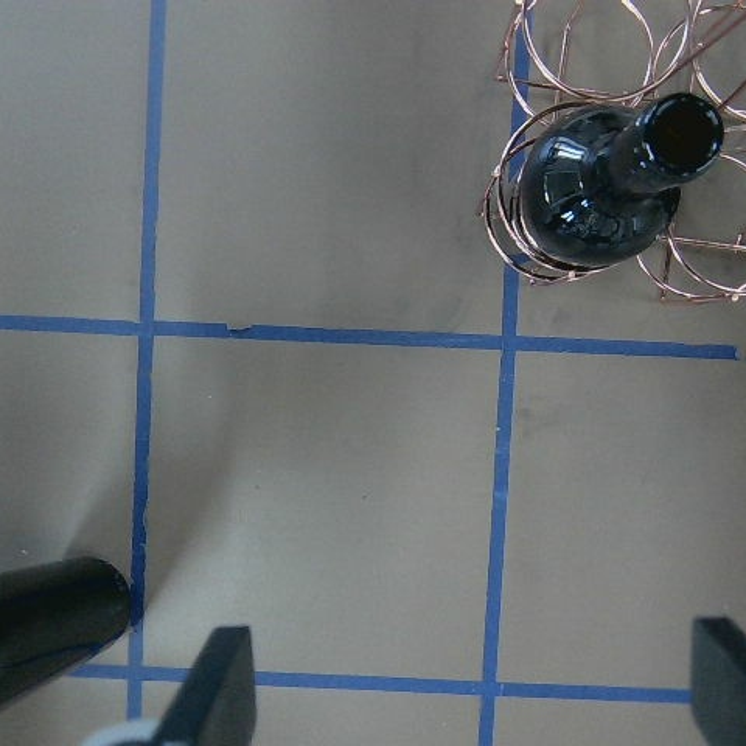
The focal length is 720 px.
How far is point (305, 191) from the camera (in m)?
0.481
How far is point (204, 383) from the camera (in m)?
0.488
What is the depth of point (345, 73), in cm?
47.7
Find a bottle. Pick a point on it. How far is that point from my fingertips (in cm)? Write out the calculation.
Where the fingertips would meet: at (466, 633), depth ≈ 16.0 cm
Bottle: at (602, 177), depth ≈ 29.0 cm
Forward = object depth - fingertip depth = 29.0 - 16.0 = 13.0 cm
Right of the fingertips ≈ 6.4 cm
Down from the fingertips ≈ -13.6 cm
Straight-line distance = √(forward² + right² + down²) = √(13.0² + 6.4² + (-13.6)²) = 19.9 cm
